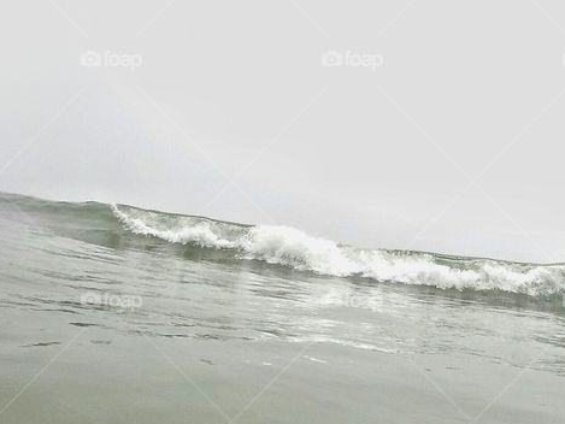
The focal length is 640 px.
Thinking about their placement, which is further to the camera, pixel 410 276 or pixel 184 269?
pixel 410 276

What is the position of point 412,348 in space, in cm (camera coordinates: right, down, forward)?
(135, 139, 673)

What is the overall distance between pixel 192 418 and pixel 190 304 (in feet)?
12.9

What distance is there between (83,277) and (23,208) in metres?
9.54

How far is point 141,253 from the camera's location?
1279 centimetres

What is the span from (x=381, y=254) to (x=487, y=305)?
3.27 m

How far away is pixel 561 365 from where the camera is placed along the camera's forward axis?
6839mm

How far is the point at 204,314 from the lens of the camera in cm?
702

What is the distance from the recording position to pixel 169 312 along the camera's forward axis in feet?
22.5

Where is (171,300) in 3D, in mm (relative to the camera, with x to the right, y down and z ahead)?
(-1262, 1003, 7707)

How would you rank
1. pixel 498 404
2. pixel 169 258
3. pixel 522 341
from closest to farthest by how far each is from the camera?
pixel 498 404
pixel 522 341
pixel 169 258

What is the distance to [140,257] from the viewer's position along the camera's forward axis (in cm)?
1215

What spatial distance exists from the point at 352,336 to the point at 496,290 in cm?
824

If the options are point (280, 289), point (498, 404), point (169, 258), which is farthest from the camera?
point (169, 258)

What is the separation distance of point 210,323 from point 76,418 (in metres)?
3.08

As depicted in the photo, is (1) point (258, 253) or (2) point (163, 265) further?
(1) point (258, 253)

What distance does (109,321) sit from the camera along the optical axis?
5.94m

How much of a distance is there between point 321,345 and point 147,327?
1.57 meters

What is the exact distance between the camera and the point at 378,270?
1435 cm

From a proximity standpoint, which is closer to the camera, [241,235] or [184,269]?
[184,269]

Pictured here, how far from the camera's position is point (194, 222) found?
16.7 meters

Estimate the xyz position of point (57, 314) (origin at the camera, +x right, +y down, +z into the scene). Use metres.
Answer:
(-1.94, 0.87, 5.88)

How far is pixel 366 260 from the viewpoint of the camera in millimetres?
14554
